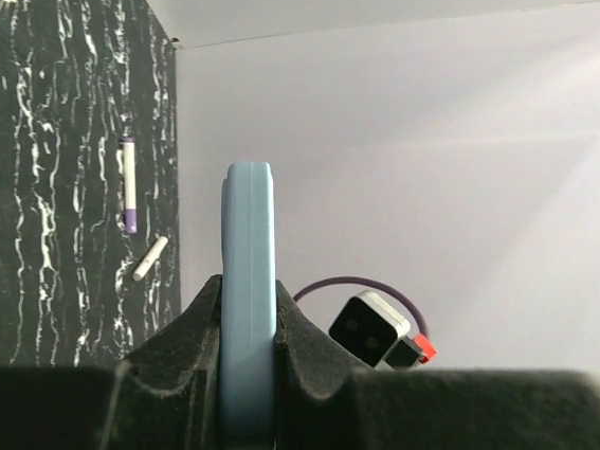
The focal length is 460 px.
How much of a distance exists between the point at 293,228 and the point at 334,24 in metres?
0.385

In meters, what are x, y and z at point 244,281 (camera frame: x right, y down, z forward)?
(-0.012, 0.013, 0.102)

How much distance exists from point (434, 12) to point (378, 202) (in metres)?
0.352

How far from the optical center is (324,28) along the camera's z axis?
86.8 cm

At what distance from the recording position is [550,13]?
2.749 feet

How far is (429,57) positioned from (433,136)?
14.6 centimetres

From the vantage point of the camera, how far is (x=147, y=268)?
59.7 cm

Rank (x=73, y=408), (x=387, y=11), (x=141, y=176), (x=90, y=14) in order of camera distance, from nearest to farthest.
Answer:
(x=73, y=408) → (x=90, y=14) → (x=141, y=176) → (x=387, y=11)

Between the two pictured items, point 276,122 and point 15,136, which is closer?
point 15,136

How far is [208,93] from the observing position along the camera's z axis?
866 millimetres

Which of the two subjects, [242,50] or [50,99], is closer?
[50,99]

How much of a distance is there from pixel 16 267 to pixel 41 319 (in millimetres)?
54

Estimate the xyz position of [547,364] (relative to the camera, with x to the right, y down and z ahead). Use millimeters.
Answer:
(392, 223, 760)

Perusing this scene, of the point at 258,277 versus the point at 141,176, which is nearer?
the point at 258,277

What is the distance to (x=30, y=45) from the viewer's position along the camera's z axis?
1.253 feet

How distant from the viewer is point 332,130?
33.29 inches

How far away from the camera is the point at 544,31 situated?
2.738 ft

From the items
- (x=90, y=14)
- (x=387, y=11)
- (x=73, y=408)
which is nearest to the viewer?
(x=73, y=408)

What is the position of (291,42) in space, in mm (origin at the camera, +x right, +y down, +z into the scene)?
(-18, -345, 876)

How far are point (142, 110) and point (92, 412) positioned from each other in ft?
2.223

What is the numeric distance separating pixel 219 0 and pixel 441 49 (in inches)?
15.85

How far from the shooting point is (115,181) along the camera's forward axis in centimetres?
54.0

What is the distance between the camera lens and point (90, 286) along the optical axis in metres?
0.456
